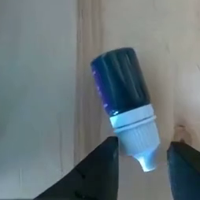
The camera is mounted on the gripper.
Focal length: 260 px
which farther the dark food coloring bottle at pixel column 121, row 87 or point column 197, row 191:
the dark food coloring bottle at pixel column 121, row 87
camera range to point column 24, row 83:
0.121 m
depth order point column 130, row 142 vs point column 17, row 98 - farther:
point column 17, row 98
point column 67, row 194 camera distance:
0.061 m
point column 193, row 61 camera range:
0.108 m
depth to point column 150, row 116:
0.097 m
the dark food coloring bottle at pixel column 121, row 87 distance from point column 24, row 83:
0.050 m
